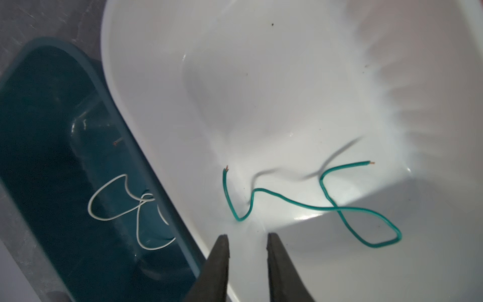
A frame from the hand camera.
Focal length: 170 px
> Trimming one side off the image so that the teal bin at (63,125) stays in, which side goes, the left or right?
right
> To slide the teal bin at (63,125) away from the centre of the photo, which side of it should you push on, left or right?
right
